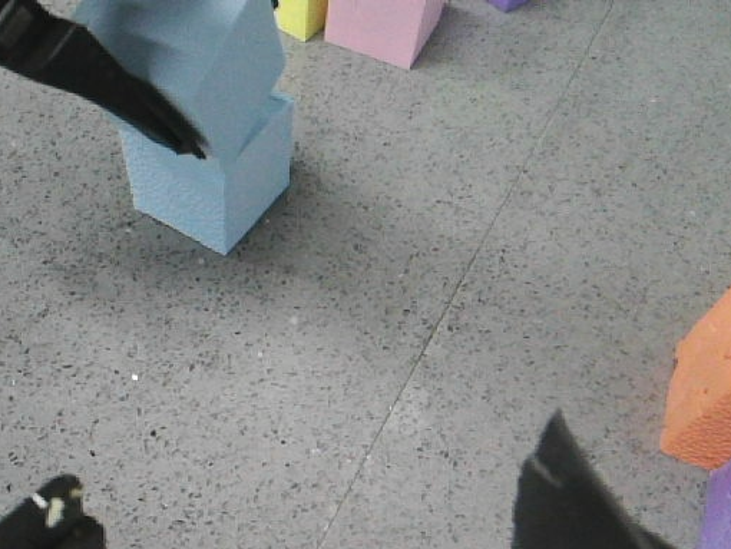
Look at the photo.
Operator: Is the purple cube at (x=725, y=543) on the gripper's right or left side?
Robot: right
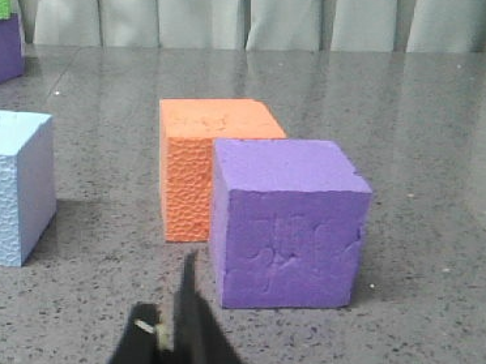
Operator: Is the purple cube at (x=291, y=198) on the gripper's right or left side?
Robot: right
